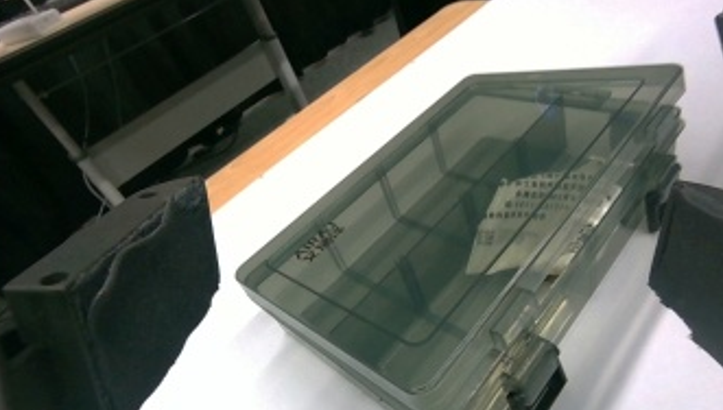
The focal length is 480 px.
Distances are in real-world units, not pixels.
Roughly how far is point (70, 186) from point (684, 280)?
82.98 inches

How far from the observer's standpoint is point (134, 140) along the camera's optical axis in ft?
5.233

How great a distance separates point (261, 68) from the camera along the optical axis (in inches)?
74.04

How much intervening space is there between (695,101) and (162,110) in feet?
5.400

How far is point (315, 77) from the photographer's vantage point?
239.0 cm

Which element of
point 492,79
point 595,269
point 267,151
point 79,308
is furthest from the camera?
point 267,151

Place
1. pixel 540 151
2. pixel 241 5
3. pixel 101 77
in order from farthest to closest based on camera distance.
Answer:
pixel 241 5 → pixel 101 77 → pixel 540 151

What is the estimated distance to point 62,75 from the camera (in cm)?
158.9

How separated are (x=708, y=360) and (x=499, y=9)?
45.2 cm

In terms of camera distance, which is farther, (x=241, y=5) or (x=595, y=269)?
(x=241, y=5)

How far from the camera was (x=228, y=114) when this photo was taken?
2.195 metres

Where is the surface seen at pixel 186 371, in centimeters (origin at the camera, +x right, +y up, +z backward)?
(-9.4, -9.0, -26.1)

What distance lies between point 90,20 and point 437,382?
1080 millimetres

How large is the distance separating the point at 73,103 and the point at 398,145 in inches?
65.94

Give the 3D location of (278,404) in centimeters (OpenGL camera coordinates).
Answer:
(-3.9, -9.4, -22.4)

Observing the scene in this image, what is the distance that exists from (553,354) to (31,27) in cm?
116.3

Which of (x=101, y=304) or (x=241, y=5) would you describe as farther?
(x=241, y=5)

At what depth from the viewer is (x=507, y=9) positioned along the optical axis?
1.686ft

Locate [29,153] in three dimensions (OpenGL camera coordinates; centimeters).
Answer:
(-115.2, 17.8, -174.8)

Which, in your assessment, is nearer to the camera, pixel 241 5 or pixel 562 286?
pixel 562 286

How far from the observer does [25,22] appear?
98.4 centimetres

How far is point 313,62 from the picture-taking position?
247.4 cm

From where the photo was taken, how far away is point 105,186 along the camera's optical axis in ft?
4.939
